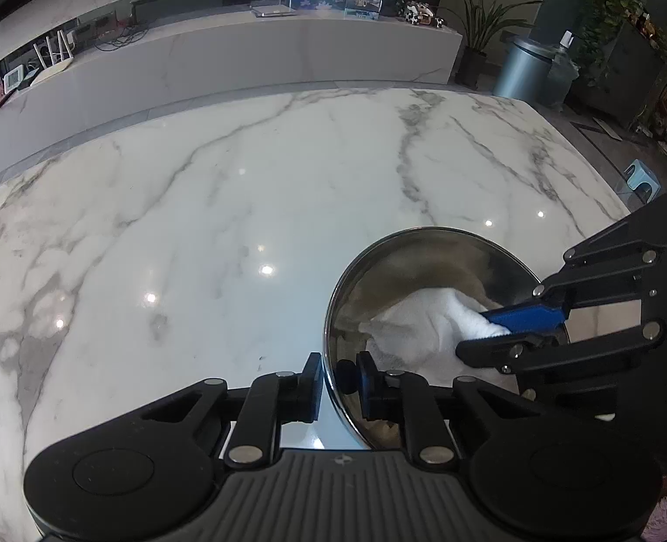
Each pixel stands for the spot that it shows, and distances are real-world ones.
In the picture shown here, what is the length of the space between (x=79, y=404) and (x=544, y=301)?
280mm

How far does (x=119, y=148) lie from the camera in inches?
11.42

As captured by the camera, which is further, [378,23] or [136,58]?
[378,23]

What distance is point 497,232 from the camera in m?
0.273

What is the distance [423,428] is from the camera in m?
0.067

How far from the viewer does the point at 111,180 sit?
26.2 cm

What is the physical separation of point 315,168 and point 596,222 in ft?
1.171

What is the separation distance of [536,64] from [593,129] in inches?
38.21

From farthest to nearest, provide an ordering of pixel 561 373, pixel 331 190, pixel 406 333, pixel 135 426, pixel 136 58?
1. pixel 136 58
2. pixel 331 190
3. pixel 406 333
4. pixel 561 373
5. pixel 135 426

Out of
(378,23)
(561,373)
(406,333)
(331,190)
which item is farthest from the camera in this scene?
(378,23)

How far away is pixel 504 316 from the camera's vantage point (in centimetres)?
15.2

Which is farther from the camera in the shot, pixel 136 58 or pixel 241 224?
pixel 136 58

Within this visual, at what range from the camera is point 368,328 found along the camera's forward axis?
16.6 centimetres

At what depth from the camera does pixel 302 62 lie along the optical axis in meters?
1.130

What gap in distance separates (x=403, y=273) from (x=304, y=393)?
0.094 m

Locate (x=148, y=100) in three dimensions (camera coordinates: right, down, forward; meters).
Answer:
(-0.734, -0.678, 1.007)

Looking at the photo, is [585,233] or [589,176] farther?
[589,176]

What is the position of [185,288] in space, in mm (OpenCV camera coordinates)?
(-103, 11, 209)

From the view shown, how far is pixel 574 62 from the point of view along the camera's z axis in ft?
4.429

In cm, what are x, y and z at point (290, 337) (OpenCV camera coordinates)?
(-2.7, 4.1, 19.9)

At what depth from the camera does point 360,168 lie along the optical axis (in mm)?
295

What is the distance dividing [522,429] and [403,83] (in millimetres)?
1603

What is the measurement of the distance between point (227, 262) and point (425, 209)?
17.1 centimetres
